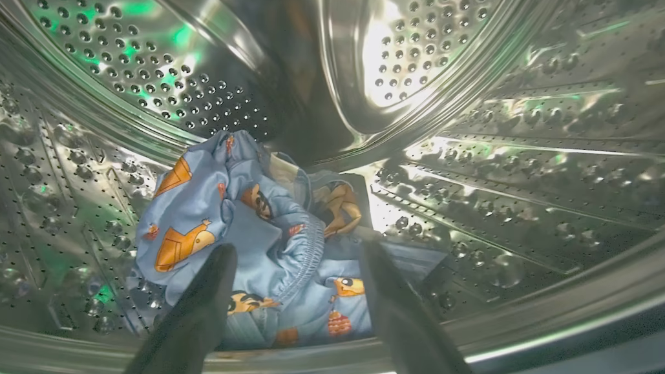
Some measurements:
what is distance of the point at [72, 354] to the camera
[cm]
15.5 centimetres
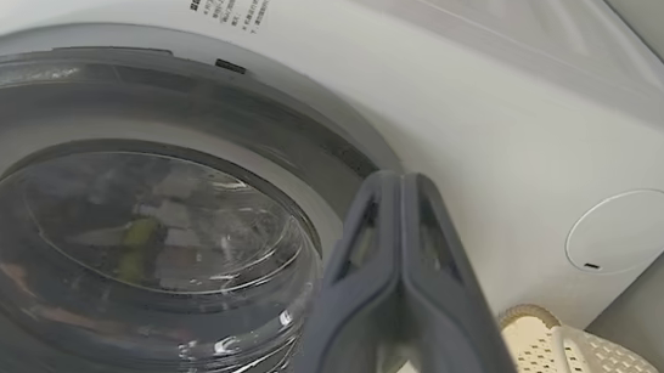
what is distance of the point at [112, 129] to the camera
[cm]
39.3 centimetres
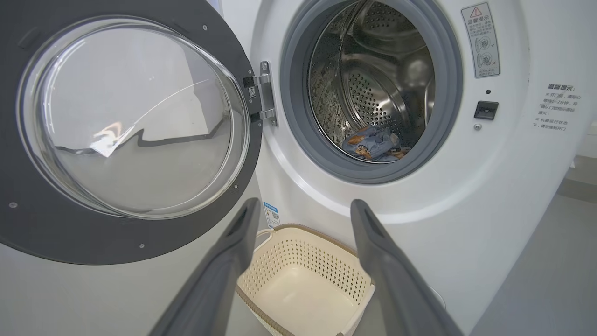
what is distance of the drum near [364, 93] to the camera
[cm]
68.6 centimetres
